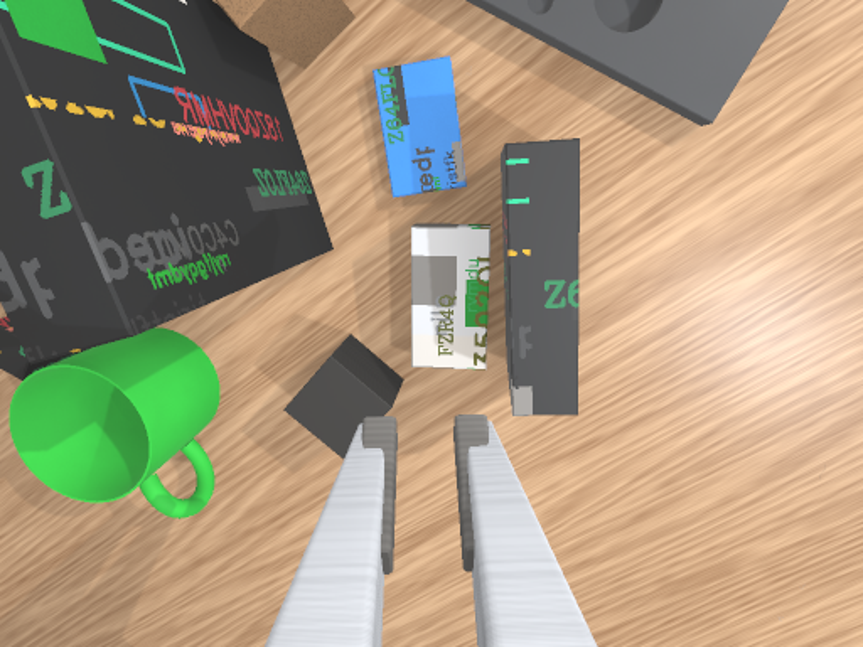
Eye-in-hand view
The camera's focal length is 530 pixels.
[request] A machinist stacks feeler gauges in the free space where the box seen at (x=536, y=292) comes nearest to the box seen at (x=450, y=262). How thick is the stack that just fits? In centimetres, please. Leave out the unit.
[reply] 0.6
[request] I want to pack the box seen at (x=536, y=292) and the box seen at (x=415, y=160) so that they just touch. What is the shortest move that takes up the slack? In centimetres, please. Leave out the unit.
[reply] 1.8
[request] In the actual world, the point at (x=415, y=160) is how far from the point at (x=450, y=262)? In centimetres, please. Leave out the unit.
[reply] 5.4
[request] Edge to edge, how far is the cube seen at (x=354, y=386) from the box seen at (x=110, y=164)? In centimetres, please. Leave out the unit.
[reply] 4.9
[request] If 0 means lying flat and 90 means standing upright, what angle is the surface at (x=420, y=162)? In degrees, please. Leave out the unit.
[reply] 0
